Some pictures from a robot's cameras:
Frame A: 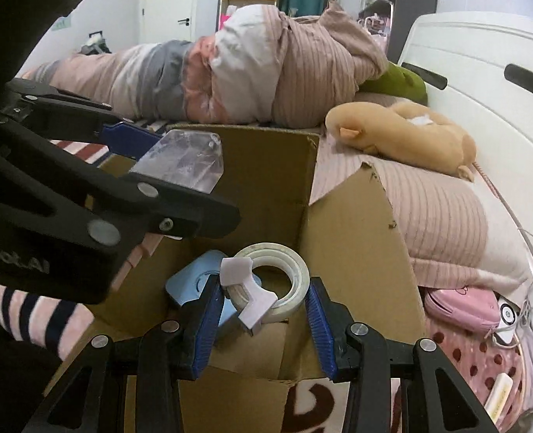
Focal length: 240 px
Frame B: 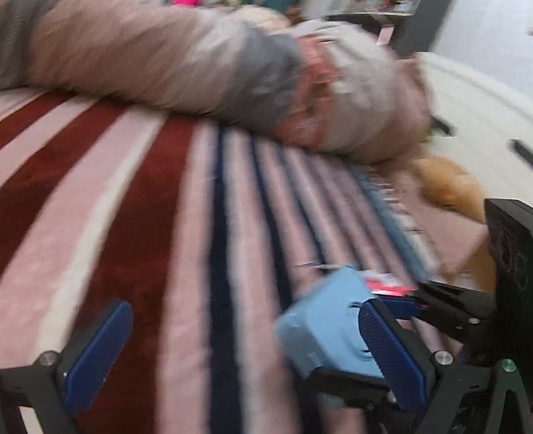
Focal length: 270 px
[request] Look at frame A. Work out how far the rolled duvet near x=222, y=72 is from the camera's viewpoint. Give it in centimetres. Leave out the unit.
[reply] 49.7
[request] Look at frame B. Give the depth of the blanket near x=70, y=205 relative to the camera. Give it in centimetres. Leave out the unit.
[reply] 22.5
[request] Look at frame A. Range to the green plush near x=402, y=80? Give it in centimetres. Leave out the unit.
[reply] 59.5
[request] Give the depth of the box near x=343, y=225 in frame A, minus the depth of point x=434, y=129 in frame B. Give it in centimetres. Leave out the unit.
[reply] -83.3
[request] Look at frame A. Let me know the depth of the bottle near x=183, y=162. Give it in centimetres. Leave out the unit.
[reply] 10.2
